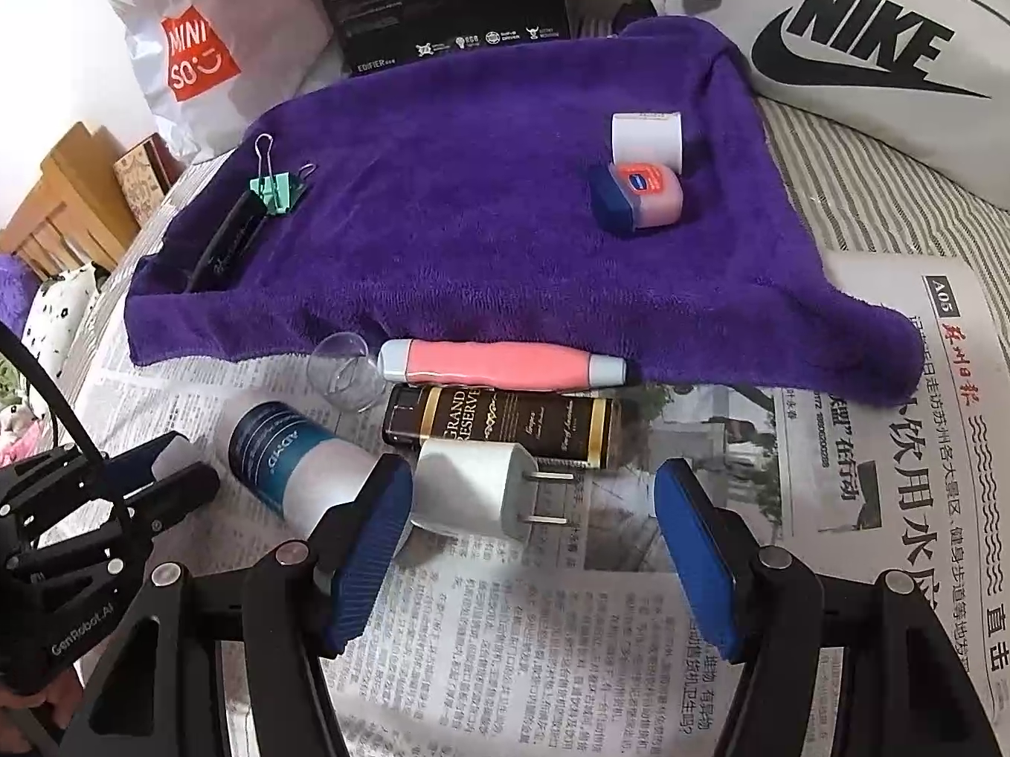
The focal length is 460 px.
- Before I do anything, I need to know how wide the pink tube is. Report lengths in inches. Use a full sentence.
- To fit around the pink tube, the fingers should spread 0.6in.
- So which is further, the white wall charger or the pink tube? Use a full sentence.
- Comparing the pink tube and the white wall charger, the more distant object is the pink tube.
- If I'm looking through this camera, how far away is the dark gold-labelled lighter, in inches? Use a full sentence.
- The image puts the dark gold-labelled lighter at a depth of 5.6in.
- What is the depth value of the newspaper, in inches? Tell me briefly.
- The z-distance from the camera to the newspaper is 4.3in.
